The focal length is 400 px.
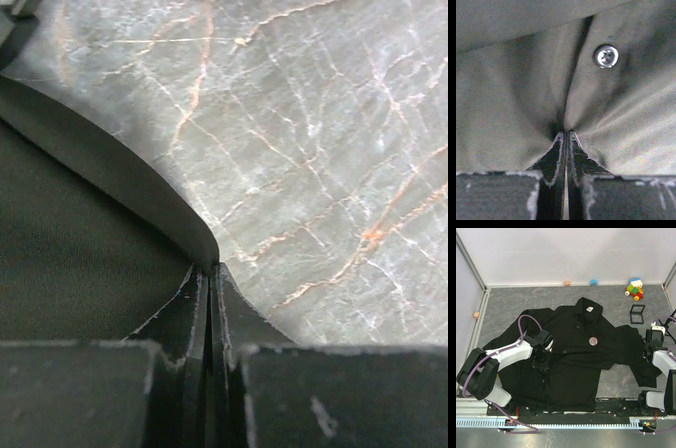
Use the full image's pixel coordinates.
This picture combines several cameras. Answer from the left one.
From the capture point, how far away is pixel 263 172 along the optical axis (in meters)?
0.16

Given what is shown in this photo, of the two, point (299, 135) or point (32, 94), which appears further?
point (299, 135)

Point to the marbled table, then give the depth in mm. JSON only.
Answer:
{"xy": [381, 168], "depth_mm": 175}

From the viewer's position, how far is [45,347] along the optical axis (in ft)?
0.11

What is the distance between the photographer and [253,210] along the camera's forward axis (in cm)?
16.2

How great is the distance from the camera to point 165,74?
14.2 cm

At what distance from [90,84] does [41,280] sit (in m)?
0.07

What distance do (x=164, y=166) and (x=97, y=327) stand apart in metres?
0.07

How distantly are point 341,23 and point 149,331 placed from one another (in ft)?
0.45

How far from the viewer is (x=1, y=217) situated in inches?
5.33

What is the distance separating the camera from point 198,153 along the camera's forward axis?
15.1cm

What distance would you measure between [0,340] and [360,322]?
0.498ft

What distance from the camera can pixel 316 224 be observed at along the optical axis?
0.562ft

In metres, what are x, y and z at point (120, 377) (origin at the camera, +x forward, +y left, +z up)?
(0.032, 0.008, -0.012)

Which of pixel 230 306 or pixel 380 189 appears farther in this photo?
pixel 380 189

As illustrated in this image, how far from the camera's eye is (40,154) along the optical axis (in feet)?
0.44

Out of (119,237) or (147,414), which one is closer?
(147,414)

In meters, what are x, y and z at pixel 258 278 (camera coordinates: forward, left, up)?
(0.169, -0.015, -0.022)
